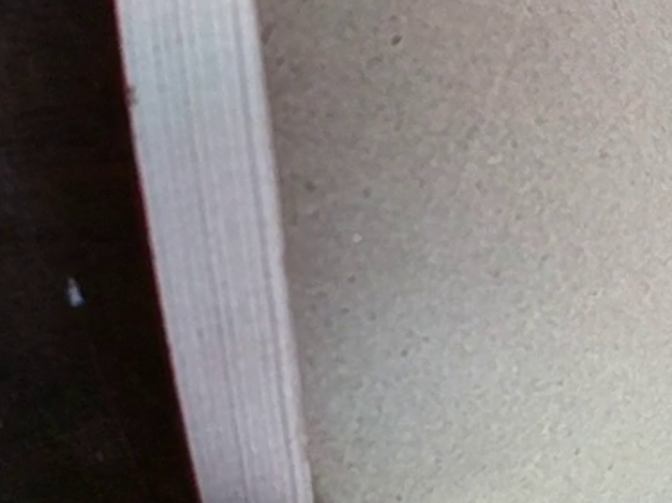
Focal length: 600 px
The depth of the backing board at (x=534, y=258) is 9.4 centimeters.
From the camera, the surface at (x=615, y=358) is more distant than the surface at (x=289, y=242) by 2.7 centimeters.
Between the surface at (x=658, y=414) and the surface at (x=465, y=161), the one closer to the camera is the surface at (x=465, y=161).
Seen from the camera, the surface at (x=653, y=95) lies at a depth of 9.6 centimeters.
